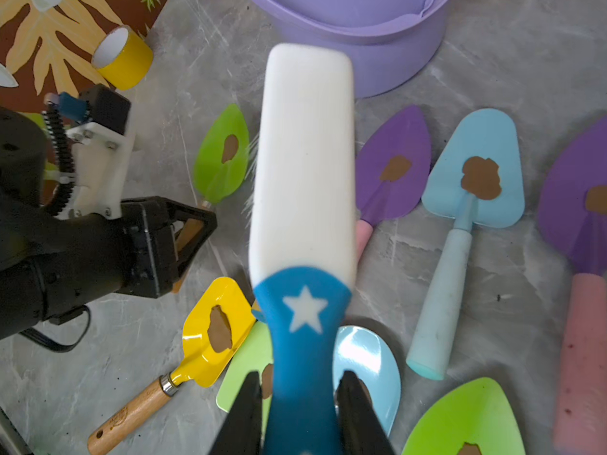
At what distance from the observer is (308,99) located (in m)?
0.109

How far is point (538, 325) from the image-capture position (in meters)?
0.230

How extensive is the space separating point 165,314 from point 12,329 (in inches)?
7.25

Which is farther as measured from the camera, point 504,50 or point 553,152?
point 504,50

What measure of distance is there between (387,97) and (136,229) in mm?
266

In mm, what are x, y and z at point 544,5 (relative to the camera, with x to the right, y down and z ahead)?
(229, -197, 302)

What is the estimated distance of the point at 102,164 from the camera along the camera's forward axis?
236 mm

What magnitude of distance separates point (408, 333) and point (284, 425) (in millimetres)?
208

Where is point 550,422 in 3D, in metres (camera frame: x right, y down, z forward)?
(0.153, 0.112, 0.213)

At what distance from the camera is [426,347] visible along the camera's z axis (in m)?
0.222

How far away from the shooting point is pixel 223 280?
0.320 metres

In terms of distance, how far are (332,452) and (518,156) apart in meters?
0.263

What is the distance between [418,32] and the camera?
27.1 cm

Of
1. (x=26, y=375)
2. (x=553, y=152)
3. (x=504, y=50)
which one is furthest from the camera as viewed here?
(x=26, y=375)

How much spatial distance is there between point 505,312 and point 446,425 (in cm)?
8.3

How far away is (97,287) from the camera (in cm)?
21.6

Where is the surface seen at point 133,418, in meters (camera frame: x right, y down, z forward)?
(-0.156, 0.163, 0.305)

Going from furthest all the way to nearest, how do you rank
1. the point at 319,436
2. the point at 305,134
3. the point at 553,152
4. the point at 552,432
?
the point at 553,152
the point at 552,432
the point at 305,134
the point at 319,436

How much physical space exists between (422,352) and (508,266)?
0.092 metres

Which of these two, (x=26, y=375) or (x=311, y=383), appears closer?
(x=311, y=383)

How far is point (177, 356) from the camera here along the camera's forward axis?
13.23 inches

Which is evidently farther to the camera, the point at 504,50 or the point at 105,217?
the point at 504,50

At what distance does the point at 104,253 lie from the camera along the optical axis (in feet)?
0.716
